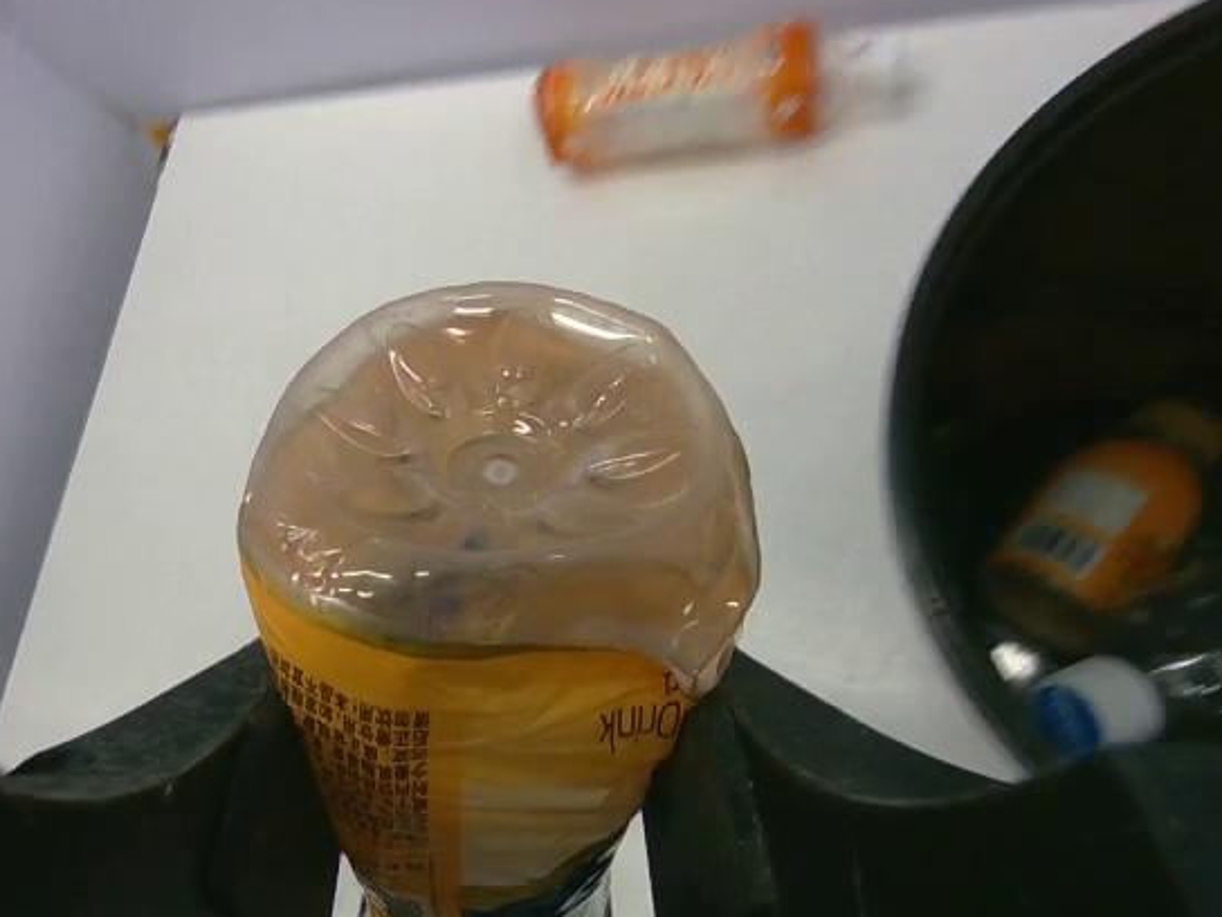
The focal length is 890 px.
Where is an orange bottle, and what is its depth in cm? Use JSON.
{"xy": [776, 84], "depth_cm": 50.0}
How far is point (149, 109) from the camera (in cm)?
81.1
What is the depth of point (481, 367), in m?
0.112
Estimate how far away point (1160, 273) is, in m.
0.299
